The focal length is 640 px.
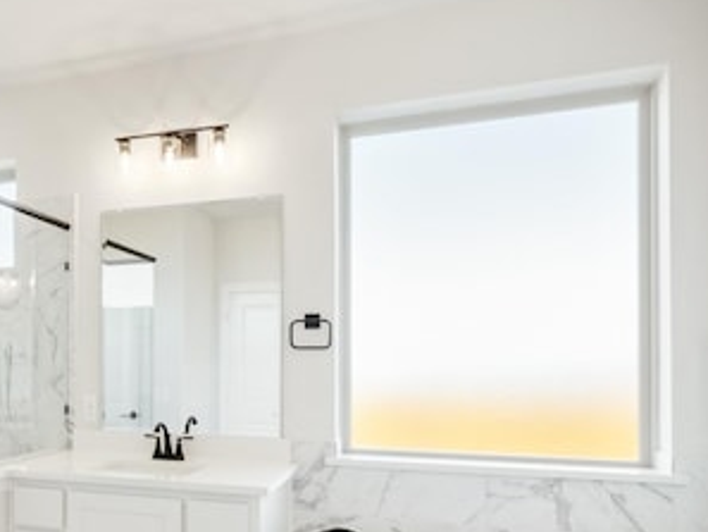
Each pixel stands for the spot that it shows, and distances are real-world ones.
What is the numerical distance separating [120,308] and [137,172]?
2.10 ft

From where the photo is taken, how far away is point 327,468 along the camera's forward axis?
2.64 m

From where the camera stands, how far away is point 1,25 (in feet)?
8.45

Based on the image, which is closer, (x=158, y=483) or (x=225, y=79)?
(x=158, y=483)

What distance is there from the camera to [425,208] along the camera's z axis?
296 cm

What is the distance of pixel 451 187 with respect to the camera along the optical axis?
9.71 ft

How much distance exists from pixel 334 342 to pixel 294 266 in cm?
37

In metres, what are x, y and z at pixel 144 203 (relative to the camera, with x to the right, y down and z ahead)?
(-0.98, -0.29, 2.93)

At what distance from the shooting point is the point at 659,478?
2.56 meters

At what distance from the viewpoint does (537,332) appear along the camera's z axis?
284 centimetres

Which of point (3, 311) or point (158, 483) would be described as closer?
point (158, 483)

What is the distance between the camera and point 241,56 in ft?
9.73

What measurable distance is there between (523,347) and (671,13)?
128 centimetres

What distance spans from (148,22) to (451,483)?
223 centimetres

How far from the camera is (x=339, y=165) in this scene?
9.81ft

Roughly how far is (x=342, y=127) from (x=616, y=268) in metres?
1.23

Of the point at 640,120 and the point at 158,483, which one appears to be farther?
the point at 640,120

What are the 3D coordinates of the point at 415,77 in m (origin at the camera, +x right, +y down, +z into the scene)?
(0.20, -0.74, 2.88)

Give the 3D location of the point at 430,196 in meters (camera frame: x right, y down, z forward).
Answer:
(0.28, -0.27, 2.96)

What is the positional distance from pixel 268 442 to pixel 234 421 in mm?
174

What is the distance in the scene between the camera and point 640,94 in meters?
2.94
